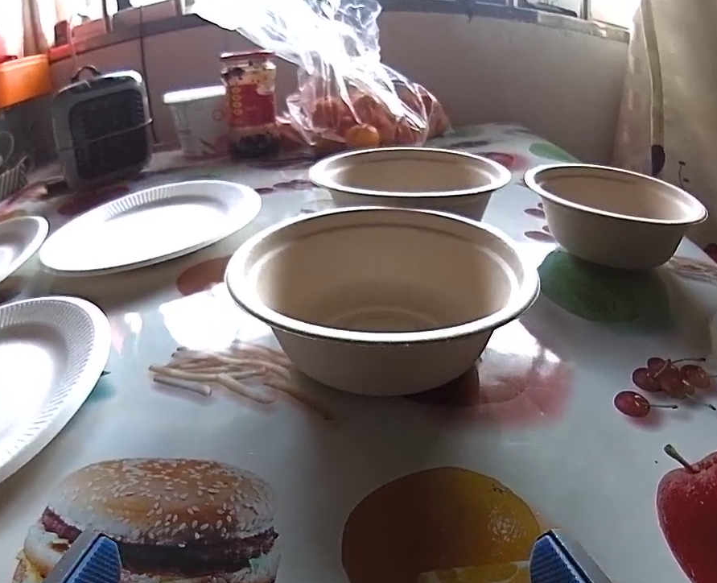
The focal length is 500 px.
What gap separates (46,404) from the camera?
19.1 centimetres

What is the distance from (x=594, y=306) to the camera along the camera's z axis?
27.1 cm

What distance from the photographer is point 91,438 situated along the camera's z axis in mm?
180

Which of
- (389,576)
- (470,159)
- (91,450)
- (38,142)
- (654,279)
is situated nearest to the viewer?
(389,576)

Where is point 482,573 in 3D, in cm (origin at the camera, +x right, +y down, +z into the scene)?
(3.9, 8.3, 13.0)

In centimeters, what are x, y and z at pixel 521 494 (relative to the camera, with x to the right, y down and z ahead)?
(5.8, 6.8, 15.6)

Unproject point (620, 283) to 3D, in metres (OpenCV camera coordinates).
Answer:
(0.173, -0.013, 0.297)

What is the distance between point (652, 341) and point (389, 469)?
17.2 cm

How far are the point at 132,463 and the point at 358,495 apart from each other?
0.09 meters

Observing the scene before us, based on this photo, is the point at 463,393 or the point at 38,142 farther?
the point at 38,142

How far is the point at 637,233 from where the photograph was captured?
26.4 centimetres

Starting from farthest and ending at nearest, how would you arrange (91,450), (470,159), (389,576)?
1. (470,159)
2. (91,450)
3. (389,576)

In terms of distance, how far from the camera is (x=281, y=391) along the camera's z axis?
207mm

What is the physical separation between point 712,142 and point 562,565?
0.65 m

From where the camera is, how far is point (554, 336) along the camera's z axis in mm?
244

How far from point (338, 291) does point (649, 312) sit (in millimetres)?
186

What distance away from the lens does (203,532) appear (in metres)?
0.14

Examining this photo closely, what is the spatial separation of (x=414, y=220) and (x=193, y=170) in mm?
385

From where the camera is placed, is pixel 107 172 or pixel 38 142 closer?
pixel 107 172

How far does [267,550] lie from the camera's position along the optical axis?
138mm

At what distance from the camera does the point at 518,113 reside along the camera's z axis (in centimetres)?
79.1

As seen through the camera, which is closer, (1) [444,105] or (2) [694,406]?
(2) [694,406]

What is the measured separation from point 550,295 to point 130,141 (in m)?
0.50
